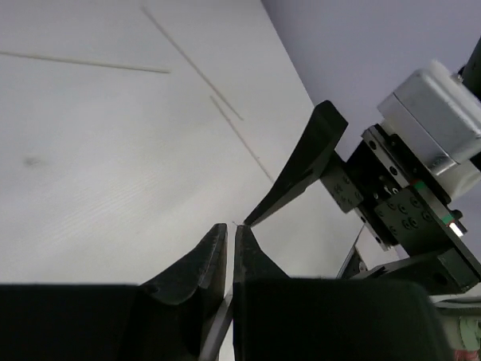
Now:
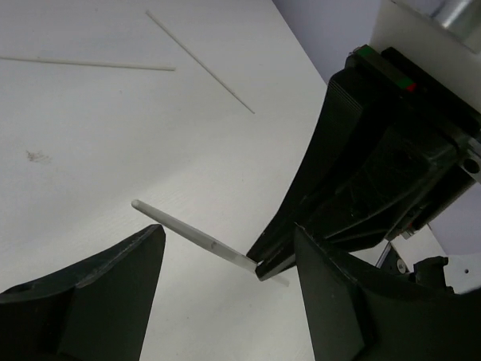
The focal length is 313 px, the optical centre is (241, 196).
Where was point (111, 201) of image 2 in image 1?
[109, 207]
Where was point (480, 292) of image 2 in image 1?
on the gripper
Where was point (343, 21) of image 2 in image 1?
[329, 35]
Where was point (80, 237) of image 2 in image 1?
[79, 243]
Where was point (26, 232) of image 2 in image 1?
[26, 239]
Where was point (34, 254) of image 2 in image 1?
[35, 262]
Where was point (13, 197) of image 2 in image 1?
[12, 203]
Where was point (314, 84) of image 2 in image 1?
[297, 93]
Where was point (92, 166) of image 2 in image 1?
[91, 171]
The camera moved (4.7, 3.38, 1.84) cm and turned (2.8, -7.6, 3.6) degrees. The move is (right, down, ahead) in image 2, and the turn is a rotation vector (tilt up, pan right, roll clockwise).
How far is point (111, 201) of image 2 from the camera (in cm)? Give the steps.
Match in image 1: (109, 207)
Lens distortion: small
With the camera's turn undone = (109, 207) rotated by (-2.8, 7.6, -3.6) degrees = (157, 228)
Parallax in x = 157 - 111 = 46 px
Pixels from centre = 157 - 241 = -84 px
Depth = (focal length * move right - pixels from centre * move ahead) / parallax = (313 * 4.7 - (-84) * 1.84) / 46 = (1471.1 - (-154.56)) / 46 = 1625.66 / 46 = 35.3 cm
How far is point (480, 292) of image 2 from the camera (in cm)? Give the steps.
Match in image 1: it moves with the camera, so can't triangulate
Estimated depth: about 3.9 cm
